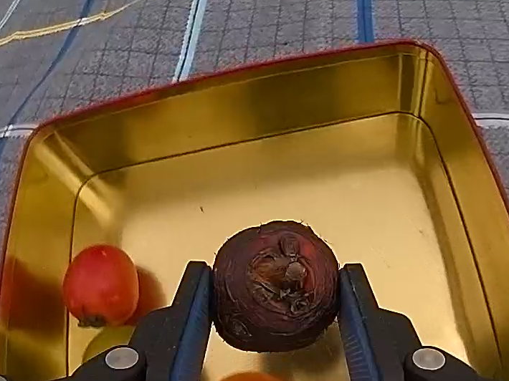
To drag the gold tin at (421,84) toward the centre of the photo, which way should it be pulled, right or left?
left
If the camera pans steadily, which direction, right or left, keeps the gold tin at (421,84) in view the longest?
right
